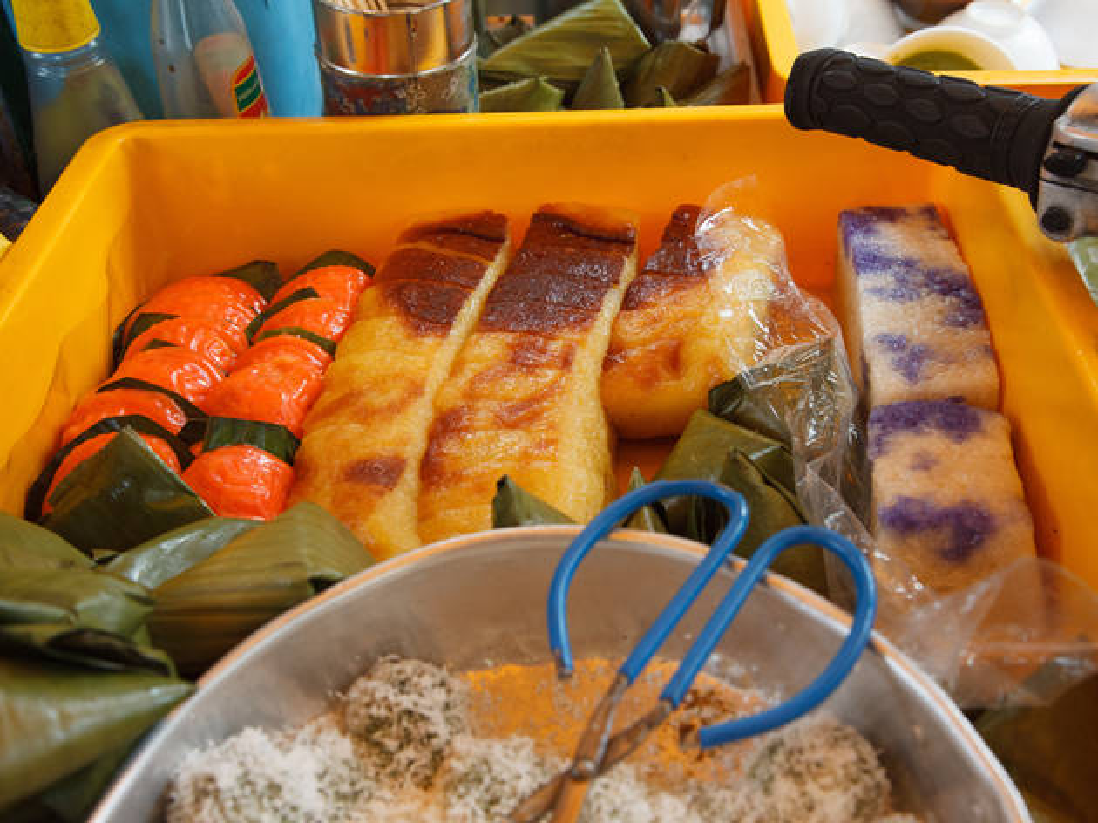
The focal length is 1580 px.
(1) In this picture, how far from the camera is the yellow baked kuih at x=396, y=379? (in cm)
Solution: about 79.1 cm
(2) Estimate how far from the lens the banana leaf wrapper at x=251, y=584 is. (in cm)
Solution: about 59.5 cm
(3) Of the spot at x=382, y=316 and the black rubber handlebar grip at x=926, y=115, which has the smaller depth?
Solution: the black rubber handlebar grip at x=926, y=115
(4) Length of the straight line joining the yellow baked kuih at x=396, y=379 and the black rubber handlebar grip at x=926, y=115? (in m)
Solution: about 0.284 m
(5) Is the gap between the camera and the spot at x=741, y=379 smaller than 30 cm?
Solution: no
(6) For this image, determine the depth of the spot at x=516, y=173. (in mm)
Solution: about 902 mm
